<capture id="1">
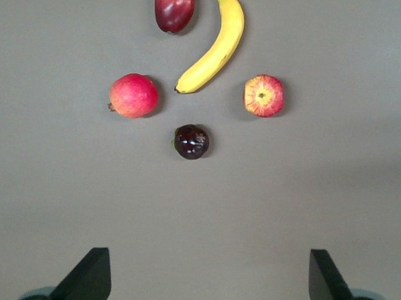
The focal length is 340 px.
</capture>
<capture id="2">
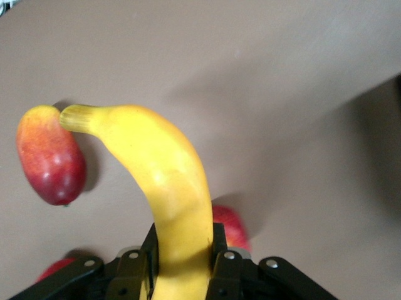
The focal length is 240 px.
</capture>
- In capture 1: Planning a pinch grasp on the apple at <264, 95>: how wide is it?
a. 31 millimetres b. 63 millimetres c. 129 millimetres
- b
